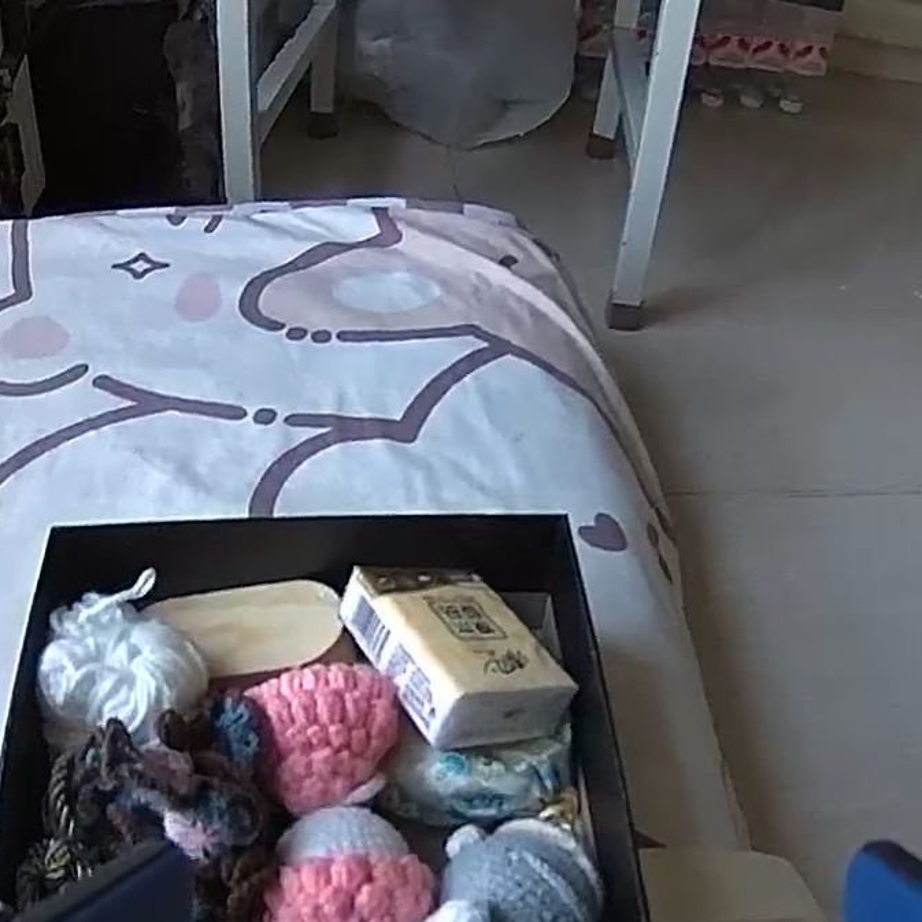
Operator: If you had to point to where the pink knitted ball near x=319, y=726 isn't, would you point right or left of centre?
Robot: Right
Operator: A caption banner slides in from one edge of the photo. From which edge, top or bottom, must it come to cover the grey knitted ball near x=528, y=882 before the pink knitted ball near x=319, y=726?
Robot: Bottom
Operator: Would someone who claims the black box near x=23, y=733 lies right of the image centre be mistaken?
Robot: Yes
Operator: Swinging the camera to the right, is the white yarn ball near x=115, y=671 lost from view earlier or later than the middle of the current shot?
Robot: Earlier
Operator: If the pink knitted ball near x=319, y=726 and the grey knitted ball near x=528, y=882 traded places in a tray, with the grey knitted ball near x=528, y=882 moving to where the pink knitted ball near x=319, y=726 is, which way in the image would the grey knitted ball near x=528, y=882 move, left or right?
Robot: Left
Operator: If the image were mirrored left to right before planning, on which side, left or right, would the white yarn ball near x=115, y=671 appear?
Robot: Right
